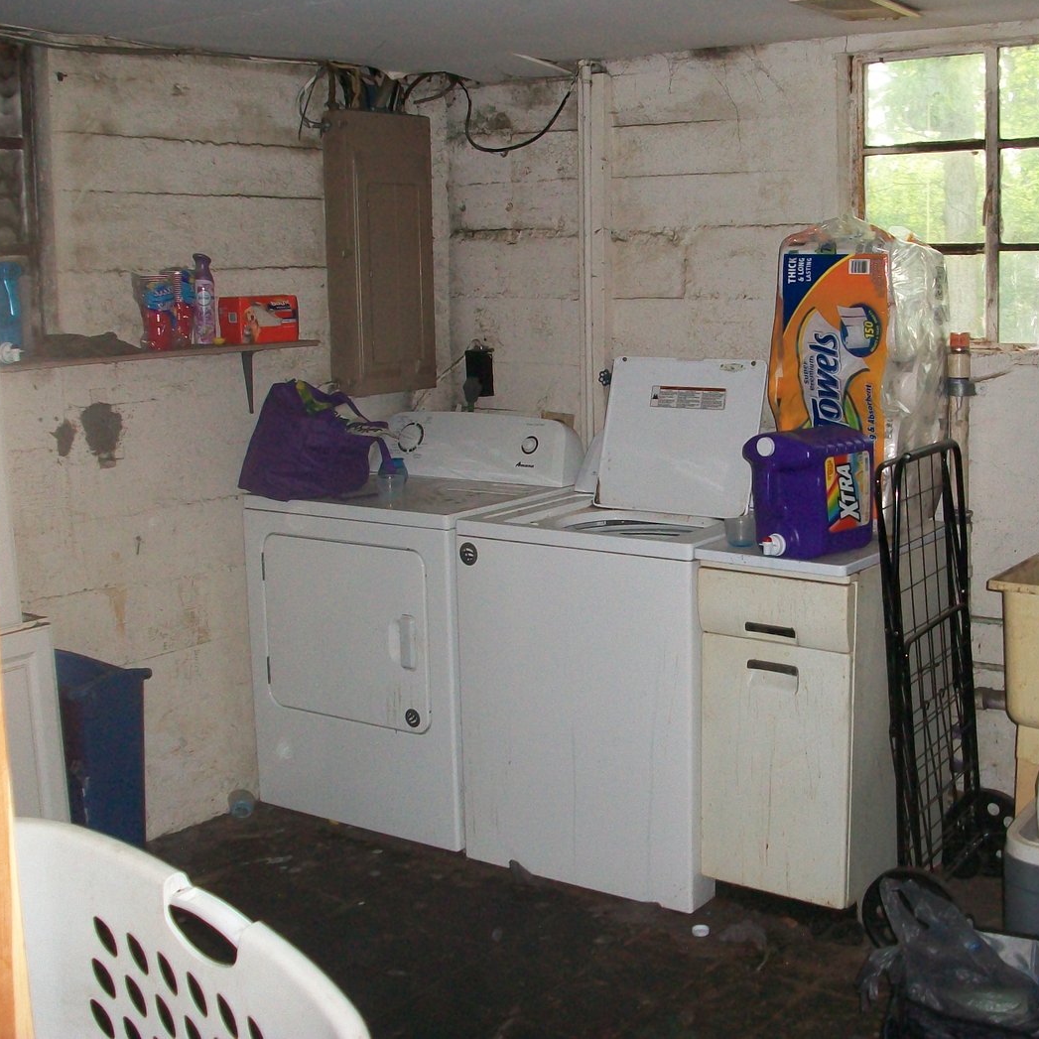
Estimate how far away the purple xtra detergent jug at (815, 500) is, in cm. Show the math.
Edges: (809, 428), (809, 560)
Actual size ≈ 30.7 cm
Size in the image = 560 − 428 = 132 px
Focal length ≈ 1470 px
Distance = focal length × actual size / size in the image = 1470 × 30.7 / 132 = 341.9 cm
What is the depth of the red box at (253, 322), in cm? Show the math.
Edges: (218, 321), (298, 318)
Actual size ≈ 21.5 cm
Size in the image = √((298 − 218)² + (321 − 318)²) = 80 px
Distance = focal length × actual size / size in the image = 1470 × 21.5 / 80 = 395.1 cm
